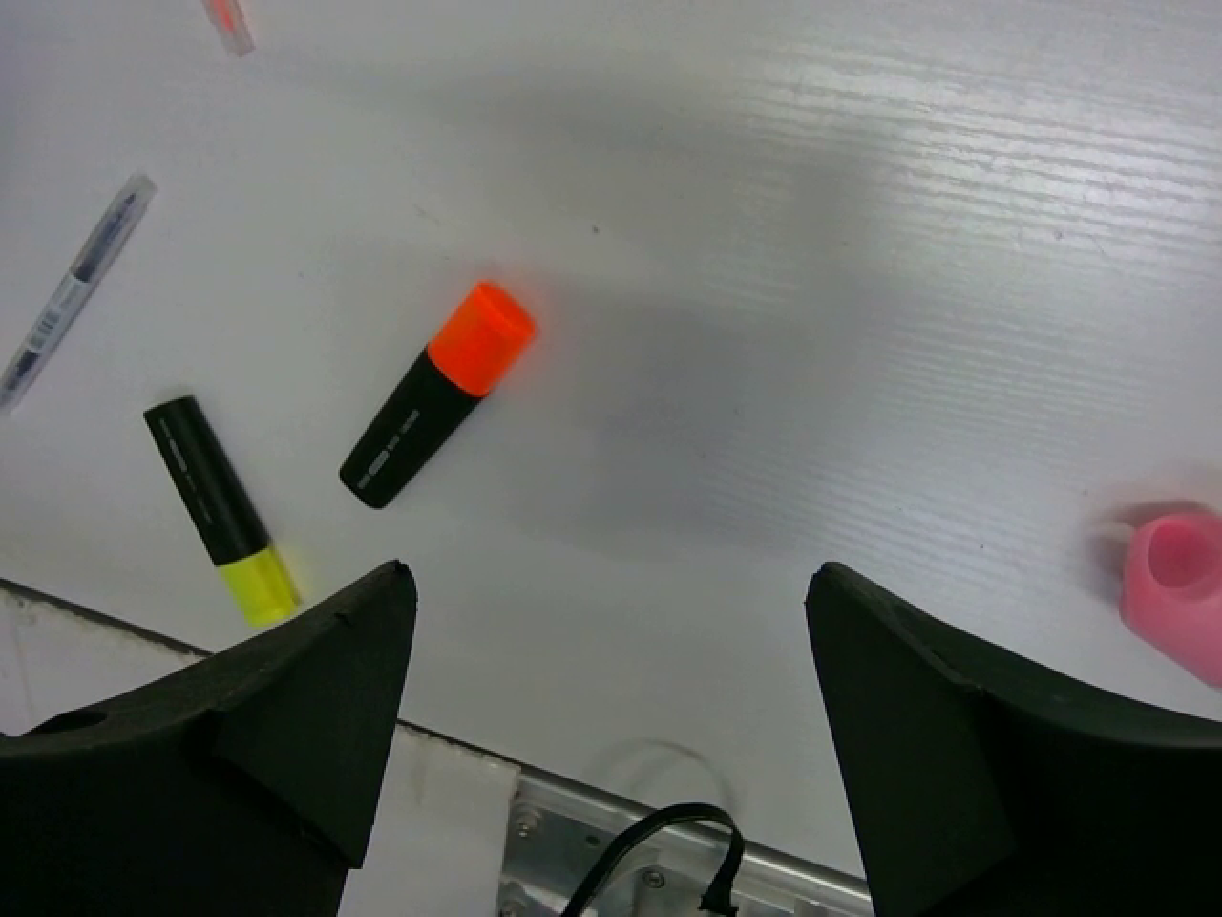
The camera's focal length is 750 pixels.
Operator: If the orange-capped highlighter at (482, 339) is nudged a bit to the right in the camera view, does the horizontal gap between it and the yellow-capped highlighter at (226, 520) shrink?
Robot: no
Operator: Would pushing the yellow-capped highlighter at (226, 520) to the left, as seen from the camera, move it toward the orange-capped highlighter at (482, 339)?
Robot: no
